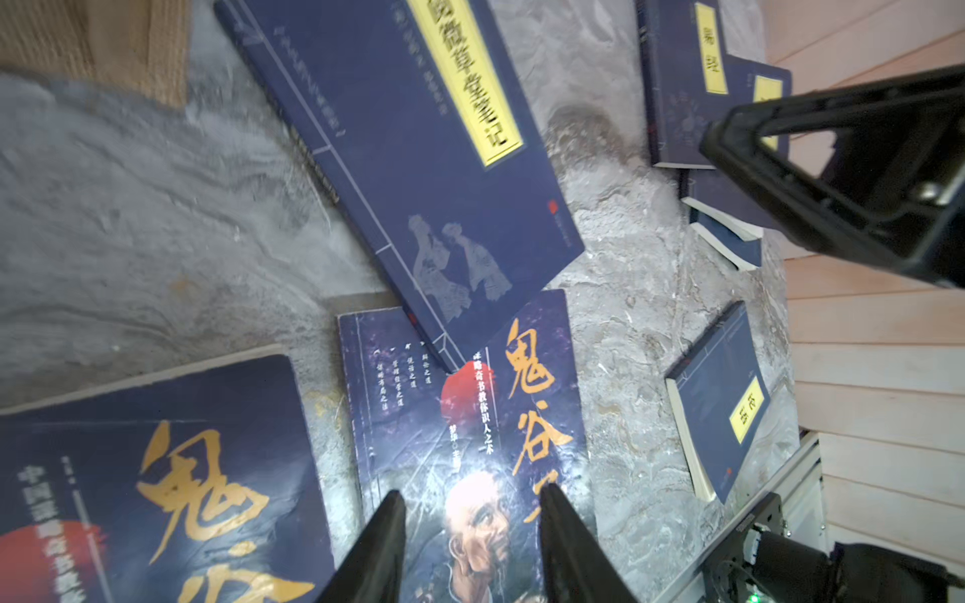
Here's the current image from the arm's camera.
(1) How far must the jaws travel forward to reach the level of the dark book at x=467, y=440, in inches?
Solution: 2.8in
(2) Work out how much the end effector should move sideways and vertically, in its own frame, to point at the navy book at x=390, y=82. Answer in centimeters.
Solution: left 4.1cm, up 10.6cm
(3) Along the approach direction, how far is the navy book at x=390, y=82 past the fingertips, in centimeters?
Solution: 13.4cm
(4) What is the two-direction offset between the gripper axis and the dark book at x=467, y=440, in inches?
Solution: left 0.1in, down 2.1in
